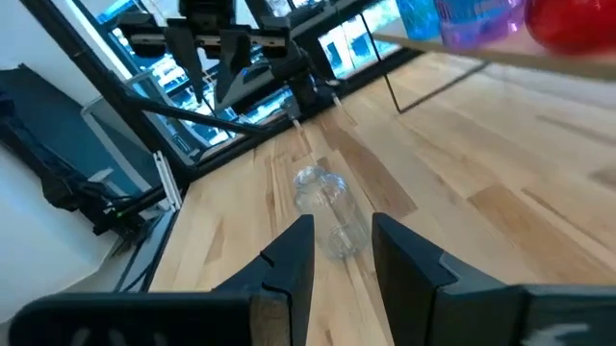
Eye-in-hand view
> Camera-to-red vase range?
17.3 centimetres
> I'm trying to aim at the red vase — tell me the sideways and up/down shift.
right 13.3 centimetres, then up 7.4 centimetres
